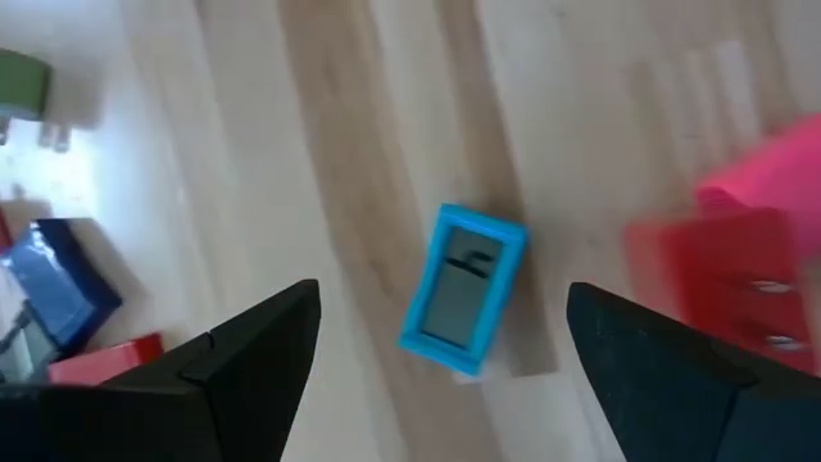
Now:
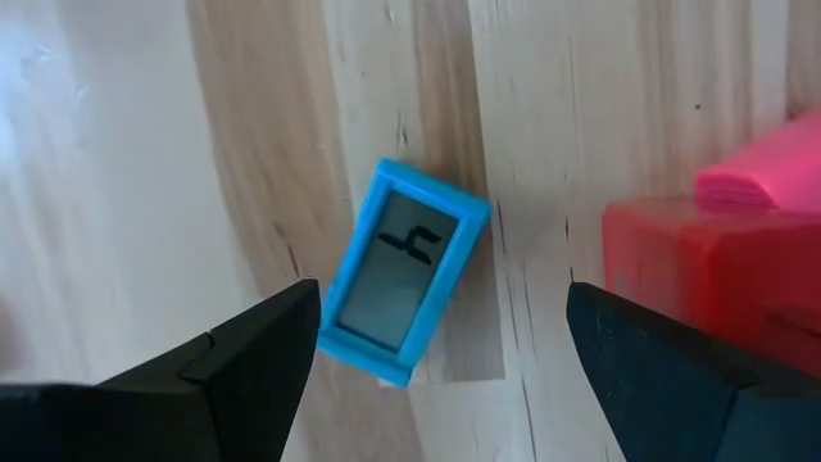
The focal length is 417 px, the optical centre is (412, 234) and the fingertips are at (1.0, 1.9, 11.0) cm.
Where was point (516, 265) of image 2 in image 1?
[555, 276]
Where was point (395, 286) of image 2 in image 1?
[461, 298]
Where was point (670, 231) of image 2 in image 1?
[657, 232]
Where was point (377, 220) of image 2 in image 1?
[444, 249]
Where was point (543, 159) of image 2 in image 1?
[568, 191]
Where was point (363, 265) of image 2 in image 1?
[437, 283]
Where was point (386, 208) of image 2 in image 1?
[449, 239]
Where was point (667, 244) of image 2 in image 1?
[661, 243]
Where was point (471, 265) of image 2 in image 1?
[518, 278]
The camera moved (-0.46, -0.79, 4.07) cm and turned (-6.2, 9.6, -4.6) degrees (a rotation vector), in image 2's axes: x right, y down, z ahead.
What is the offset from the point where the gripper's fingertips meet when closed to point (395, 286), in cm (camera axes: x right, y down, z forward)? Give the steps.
Same point in image 1: (461, 298)
Lens distortion: small
Corrected for the turn = (461, 298) rotated by (6.2, -9.6, 4.6) degrees = (387, 253)
Parallax in y = 253 - 286 = -33 px
Pixels from centre = 253 - 234 = 19 px
Depth = (focal length * move down - pixels from centre * move ahead) / parallax = (417 * (-0.79) - 19 * 4.07) / (-33) = (-329.43 - 77.33) / (-33) = -406.76 / (-33) = 12.3 cm
Right of the camera = (x - centre x) * depth / focal length = (395 - 412) * 12.3 / 417 = -0.5 cm
Down from the camera = (y - centre y) * depth / focal length = (286 - 234) * 12.3 / 417 = 1.5 cm
Offset = (right, down, depth) - fingertips = (-0.5, 1.5, 12.3) - (1.0, 1.9, 11.0) = (-1.5, -0.4, 1.3) cm
Would closing now pinch that exact spot? maybe
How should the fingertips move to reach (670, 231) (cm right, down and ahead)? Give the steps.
Same point in image 1: (657, 232)
Lens distortion: small
Corrected for the turn = (657, 232) rotated by (6.2, -9.6, 4.6) degrees = (573, 204)
Parallax in x = 573 - 670 = -97 px
Pixels from centre = 573 - 412 = 161 px
Depth = (focal length * move right - pixels from centre * move ahead) / parallax = (417 * (-0.46) - 161 * 4.07) / (-97) = (-191.82 - 655.27) / (-97) = -847.09 / (-97) = 8.7 cm
Right of the camera = (x - centre x) * depth / focal length = (670 - 412) * 8.7 / 417 = 5.4 cm
Down from the camera = (y - centre y) * depth / focal length = (231 - 234) * 8.7 / 417 = -0.1 cm
Offset = (right, down, depth) - fingertips = (5.4, -0.1, 8.7) - (1.0, 1.9, 11.0) = (4.4, -2.0, -2.3) cm
Would closing now pinch that exact spot? no
